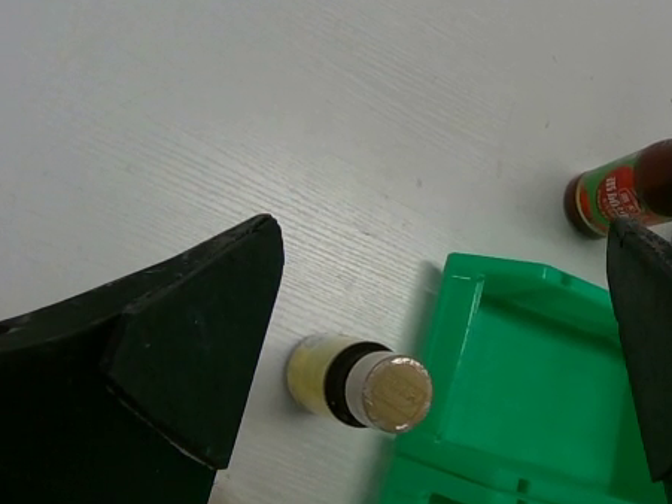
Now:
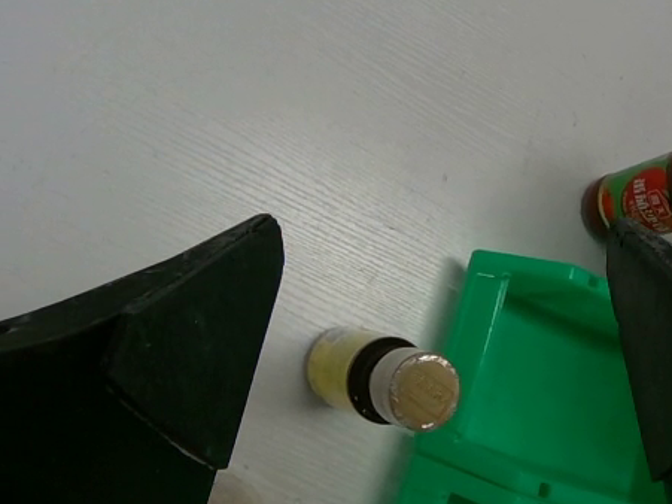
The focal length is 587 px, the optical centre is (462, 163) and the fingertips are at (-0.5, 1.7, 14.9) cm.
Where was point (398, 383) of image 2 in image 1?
[371, 386]
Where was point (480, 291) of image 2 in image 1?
[456, 293]
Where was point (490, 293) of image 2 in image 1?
[466, 294]
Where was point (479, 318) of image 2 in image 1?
[455, 320]
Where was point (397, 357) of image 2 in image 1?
[370, 361]
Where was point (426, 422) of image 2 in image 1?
[400, 424]
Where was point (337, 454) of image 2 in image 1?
[318, 459]
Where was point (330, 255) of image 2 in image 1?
[306, 263]
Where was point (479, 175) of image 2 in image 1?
[453, 179]
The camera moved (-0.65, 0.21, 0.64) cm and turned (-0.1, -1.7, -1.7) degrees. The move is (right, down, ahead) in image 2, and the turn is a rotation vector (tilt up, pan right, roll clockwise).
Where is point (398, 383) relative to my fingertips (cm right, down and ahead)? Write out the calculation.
Match in image 1: (371, 386)
Lens distortion: small
Without the rotation = (371, 386) rotated by (0.1, 1.7, 1.7) degrees = (382, 381)
Shift in x = 382 - 398 = -16 px
Pixels from centre = 382 - 462 = -80 px
Depth = (focal length * move right - pixels from centre * move ahead) / shift = (587 * (-0.65) - (-80) * 0.64) / (-16) = (-381.55 - (-51.2)) / (-16) = -330.35 / (-16) = 20.6 cm
Right of the camera = (x - centre x) * depth / focal length = (398 - 462) * 20.6 / 587 = -2.2 cm
Down from the camera = (y - centre y) * depth / focal length = (383 - 163) * 20.6 / 587 = 7.7 cm
From the fingertips = (right, down, depth) - fingertips = (-2.2, 7.7, 20.6) - (-0.5, 1.7, 14.9) = (-1.7, 6.0, 5.7) cm
Between the fingers? no
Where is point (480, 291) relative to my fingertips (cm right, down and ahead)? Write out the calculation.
Match in image 1: (456, 293)
Lens distortion: small, but there's too little parallax to triangulate reliably
Depth ≈ 35.5 cm
Right of the camera = (x - centre x) * depth / focal length = (480 - 462) * 35.5 / 587 = 1.1 cm
Down from the camera = (y - centre y) * depth / focal length = (291 - 163) * 35.5 / 587 = 7.7 cm
From the fingertips = (right, down, depth) - fingertips = (1.1, 7.7, 35.5) - (-0.5, 1.7, 14.9) = (1.6, 6.0, 20.6) cm
Between the fingers? no
